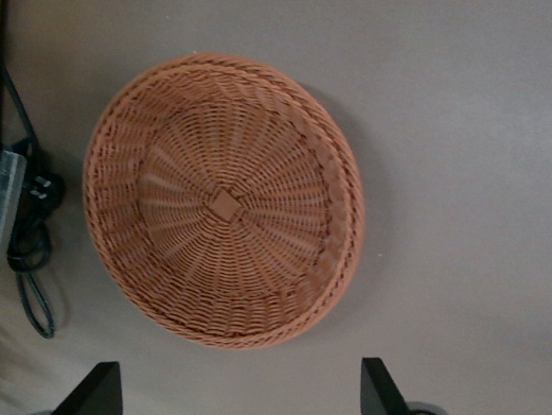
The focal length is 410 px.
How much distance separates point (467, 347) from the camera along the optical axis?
0.420m

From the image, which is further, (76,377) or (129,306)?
(76,377)

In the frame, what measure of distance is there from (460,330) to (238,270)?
0.246m

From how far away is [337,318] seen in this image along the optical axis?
17.81 inches

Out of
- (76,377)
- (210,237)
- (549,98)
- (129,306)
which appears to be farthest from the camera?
(76,377)

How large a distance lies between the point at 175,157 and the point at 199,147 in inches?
1.24

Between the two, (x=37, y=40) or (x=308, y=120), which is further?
(x=37, y=40)

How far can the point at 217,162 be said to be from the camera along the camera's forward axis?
1.418 feet

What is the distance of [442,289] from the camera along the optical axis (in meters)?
0.414

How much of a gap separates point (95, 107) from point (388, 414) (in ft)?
1.530

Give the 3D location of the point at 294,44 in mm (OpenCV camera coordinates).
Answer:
(18, -157, 403)

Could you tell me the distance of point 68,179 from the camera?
50.8cm

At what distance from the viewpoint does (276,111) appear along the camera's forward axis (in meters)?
0.408

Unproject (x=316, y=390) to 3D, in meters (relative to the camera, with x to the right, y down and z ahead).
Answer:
(0.048, 0.218, 0.480)

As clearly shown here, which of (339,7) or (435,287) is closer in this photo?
(339,7)

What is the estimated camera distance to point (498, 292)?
39.9 cm

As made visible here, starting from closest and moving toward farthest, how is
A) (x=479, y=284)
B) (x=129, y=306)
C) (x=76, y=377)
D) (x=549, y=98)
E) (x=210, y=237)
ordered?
(x=549, y=98) → (x=479, y=284) → (x=210, y=237) → (x=129, y=306) → (x=76, y=377)

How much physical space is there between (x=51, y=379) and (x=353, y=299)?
458 millimetres

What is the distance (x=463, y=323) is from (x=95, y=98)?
469mm

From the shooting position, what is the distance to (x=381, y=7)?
37.5 cm

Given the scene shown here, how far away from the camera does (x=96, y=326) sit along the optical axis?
0.548 meters

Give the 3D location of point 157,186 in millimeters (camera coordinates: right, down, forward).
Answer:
(-131, -23, 462)

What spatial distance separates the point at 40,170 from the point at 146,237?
151mm
